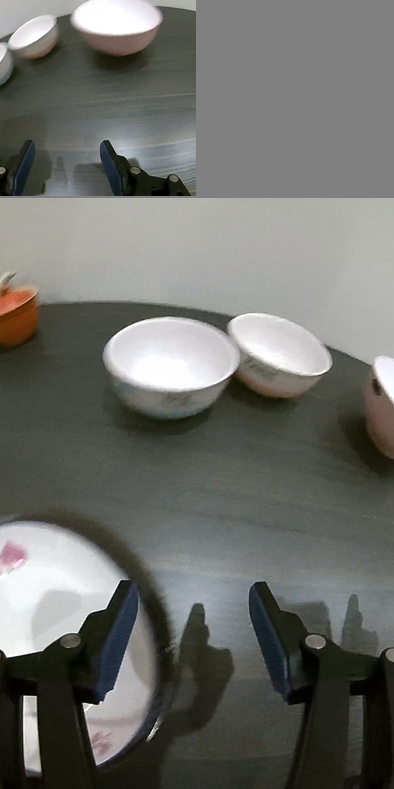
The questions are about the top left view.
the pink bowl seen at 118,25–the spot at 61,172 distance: 282 millimeters
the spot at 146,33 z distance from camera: 175 millimeters
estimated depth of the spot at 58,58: 280 millimeters
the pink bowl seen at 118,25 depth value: 261 millimeters
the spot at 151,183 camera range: 70 millimeters
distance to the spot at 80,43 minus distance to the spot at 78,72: 41 millimeters
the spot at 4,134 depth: 209 millimeters
